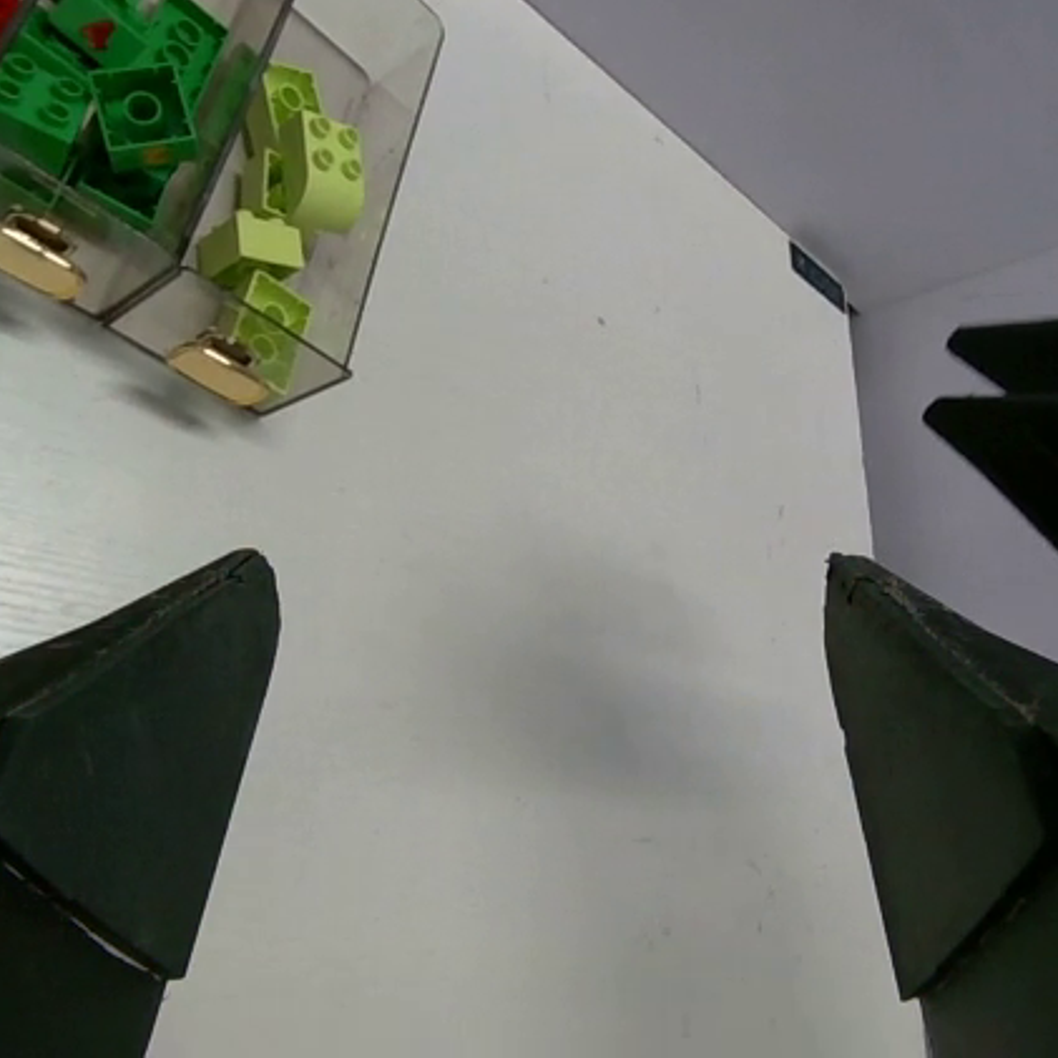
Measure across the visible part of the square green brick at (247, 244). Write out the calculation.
True size ≈ 2.6 cm
Opposite edges: (239, 212), (255, 273)
Apparent size = sqrt((255 - 239)^2 + (273 - 212)^2) = 63 px
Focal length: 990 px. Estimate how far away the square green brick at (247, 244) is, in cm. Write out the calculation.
Depth = focal length * true size / apparent size = 990 * 2.6 / 63 = 40.9 cm
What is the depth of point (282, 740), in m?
0.412
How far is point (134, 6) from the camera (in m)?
0.422
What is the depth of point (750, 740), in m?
0.677
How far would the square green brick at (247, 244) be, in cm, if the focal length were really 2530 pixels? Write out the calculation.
Depth = focal length * true size / apparent size = 2530 * 2.6 / 63 = 104.4 cm
